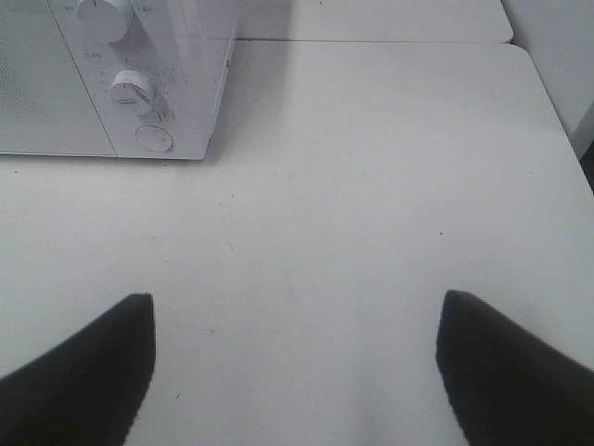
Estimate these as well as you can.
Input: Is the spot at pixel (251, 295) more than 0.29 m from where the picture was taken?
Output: Yep.
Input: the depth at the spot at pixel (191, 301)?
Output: 0.405 m.
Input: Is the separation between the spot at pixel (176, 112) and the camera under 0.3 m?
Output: Nope.
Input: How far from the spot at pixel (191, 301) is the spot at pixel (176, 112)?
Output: 0.174 m.
